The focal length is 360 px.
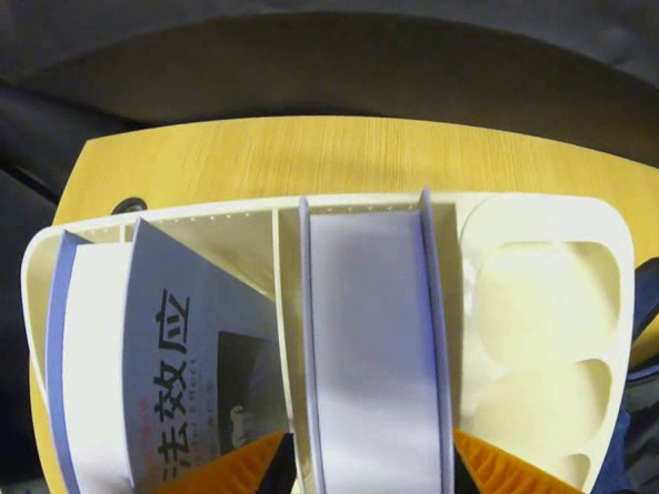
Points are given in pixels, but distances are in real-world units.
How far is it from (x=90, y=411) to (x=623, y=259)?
8.53 inches

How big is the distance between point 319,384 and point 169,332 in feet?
0.161

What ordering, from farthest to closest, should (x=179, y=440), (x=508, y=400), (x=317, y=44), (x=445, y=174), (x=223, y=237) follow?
1. (x=445, y=174)
2. (x=317, y=44)
3. (x=223, y=237)
4. (x=508, y=400)
5. (x=179, y=440)

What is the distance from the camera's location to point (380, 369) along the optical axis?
0.086 meters

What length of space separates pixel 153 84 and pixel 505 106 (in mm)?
373

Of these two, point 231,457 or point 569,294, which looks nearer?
point 231,457

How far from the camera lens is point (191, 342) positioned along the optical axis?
110mm

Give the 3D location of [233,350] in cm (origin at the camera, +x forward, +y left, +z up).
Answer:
(14.5, 4.3, -5.0)

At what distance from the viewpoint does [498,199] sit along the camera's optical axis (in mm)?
135

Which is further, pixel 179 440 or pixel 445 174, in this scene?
pixel 445 174

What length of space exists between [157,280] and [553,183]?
1.296 ft

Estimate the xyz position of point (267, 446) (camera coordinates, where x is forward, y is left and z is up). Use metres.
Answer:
(0.115, 0.026, -0.087)

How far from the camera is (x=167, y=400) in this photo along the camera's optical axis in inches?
3.51

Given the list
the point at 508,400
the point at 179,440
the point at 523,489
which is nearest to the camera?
the point at 523,489

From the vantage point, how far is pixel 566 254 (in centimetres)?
13.7

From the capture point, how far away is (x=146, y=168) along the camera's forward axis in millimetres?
368

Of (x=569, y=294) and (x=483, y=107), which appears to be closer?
(x=569, y=294)

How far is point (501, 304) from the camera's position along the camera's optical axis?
0.438 ft

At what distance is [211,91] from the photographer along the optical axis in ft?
1.090

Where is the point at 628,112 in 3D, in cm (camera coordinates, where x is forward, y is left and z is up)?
(25.4, -31.5, 18.6)

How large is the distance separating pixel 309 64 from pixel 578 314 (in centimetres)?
31.3

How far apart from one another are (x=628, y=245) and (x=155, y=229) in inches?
7.59

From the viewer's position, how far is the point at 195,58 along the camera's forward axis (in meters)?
0.279
